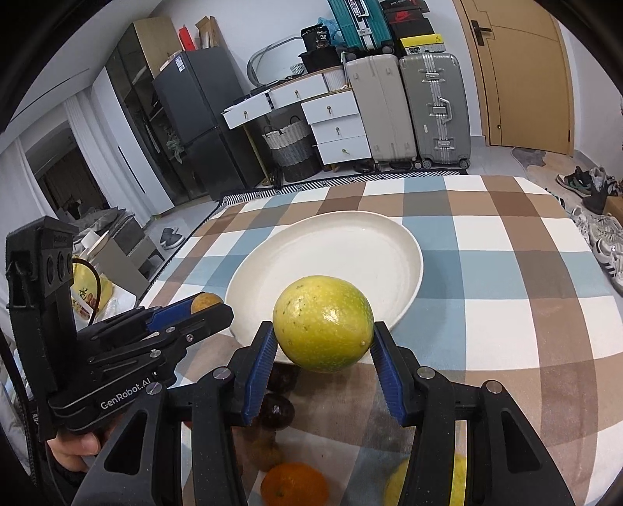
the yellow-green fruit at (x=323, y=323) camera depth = 10.4 cm
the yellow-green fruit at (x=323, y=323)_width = 4.8 cm
